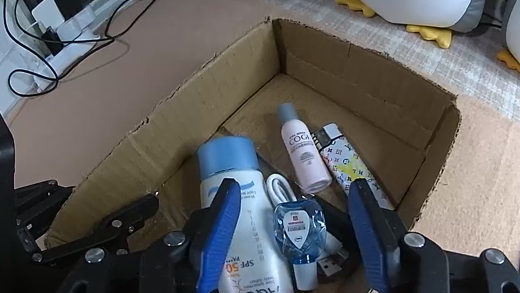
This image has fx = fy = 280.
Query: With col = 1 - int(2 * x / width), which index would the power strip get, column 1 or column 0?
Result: Column 1
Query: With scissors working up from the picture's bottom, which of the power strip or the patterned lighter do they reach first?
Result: The patterned lighter
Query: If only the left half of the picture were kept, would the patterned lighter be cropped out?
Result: Yes
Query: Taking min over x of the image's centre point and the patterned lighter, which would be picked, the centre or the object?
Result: The centre
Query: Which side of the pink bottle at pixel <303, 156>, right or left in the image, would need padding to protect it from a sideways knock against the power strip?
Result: Left
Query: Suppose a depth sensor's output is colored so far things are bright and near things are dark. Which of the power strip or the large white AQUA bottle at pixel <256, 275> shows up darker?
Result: The large white AQUA bottle
